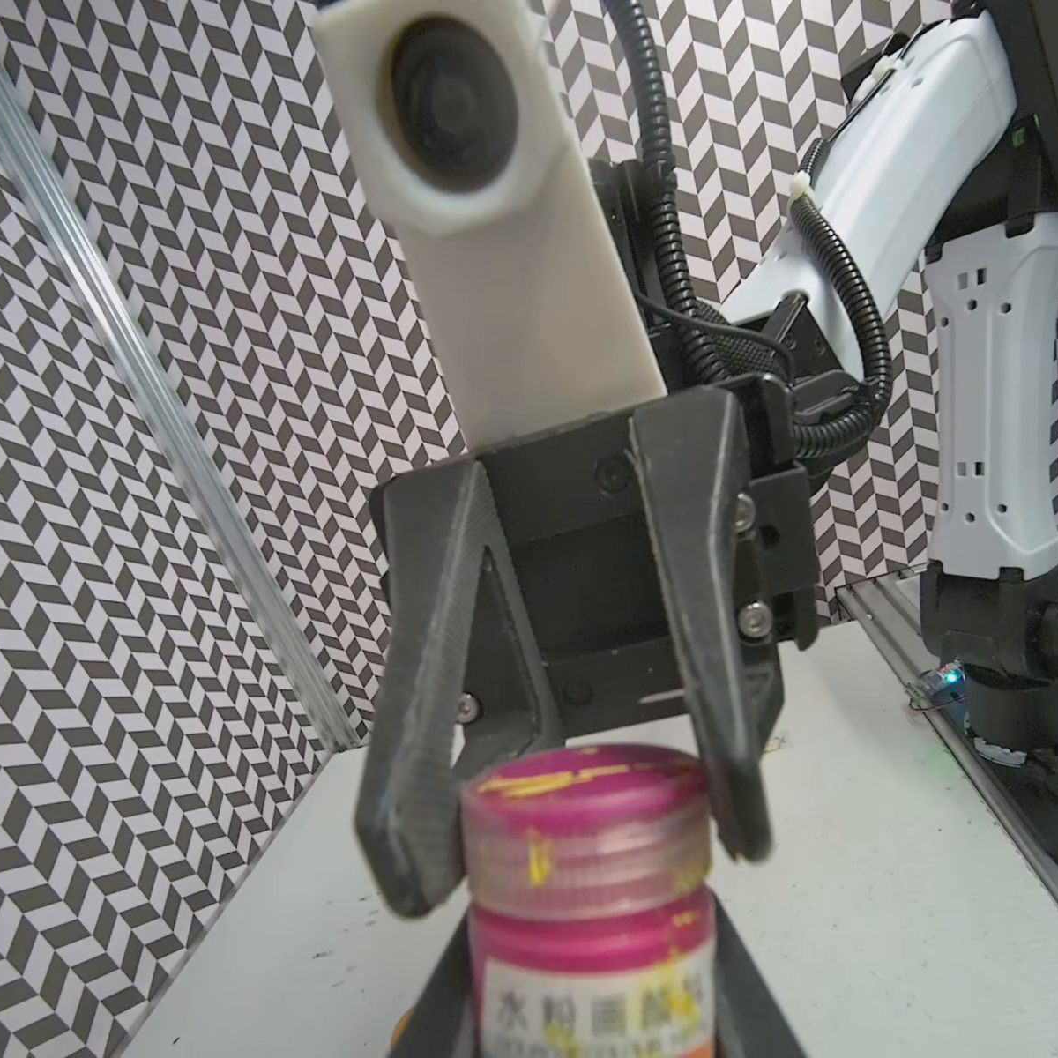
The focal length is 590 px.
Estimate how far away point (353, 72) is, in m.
0.099
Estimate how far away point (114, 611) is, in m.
0.595
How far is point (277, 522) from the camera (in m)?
0.764
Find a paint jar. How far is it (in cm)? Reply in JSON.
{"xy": [585, 821], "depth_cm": 6.9}
